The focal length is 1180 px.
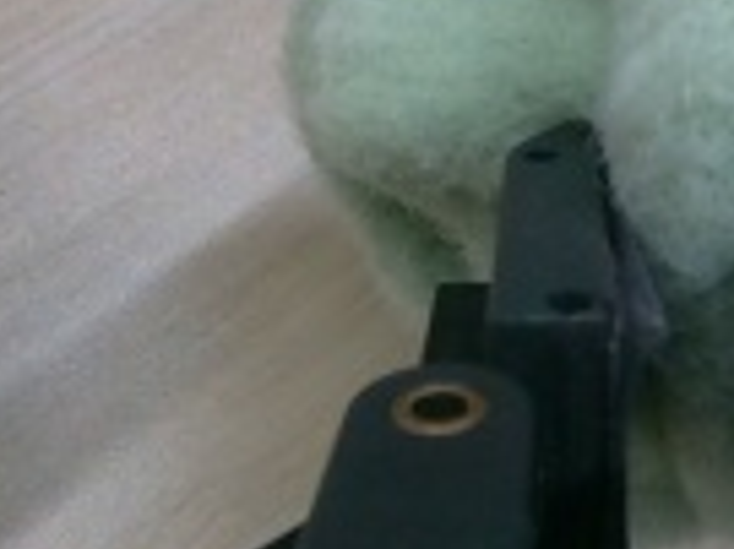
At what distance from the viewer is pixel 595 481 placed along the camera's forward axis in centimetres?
7.3

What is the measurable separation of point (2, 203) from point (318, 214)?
40 millimetres

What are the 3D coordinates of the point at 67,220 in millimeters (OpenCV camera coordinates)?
(-37, -7, 160)

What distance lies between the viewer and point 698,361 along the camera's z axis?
8.7cm

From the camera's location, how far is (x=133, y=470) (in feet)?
0.491

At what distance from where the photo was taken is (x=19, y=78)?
0.166 meters

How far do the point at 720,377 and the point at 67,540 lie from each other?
0.280 ft

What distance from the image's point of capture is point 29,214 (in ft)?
0.522

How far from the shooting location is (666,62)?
7.6cm

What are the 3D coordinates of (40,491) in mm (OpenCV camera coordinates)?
(-36, 24, 146)

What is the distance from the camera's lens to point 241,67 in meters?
0.176

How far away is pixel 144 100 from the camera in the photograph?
0.557 ft

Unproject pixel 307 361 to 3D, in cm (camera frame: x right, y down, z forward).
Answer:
(-0.7, 1.1, 16.1)

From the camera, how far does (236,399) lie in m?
0.156

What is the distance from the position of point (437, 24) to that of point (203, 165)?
0.270 feet
